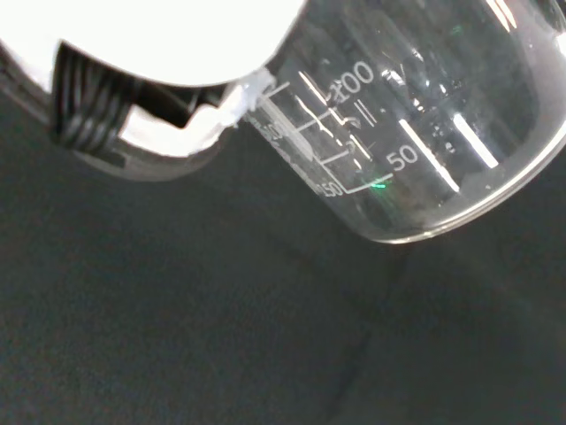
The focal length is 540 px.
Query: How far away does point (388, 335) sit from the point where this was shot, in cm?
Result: 32.6 cm.
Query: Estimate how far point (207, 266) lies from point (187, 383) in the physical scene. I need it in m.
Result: 0.057 m.
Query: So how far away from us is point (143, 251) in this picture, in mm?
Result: 249 mm.
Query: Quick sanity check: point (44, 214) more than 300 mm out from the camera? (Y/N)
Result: N.
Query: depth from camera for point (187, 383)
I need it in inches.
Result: 10.3 in.
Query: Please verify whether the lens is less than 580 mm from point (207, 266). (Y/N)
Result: Y.
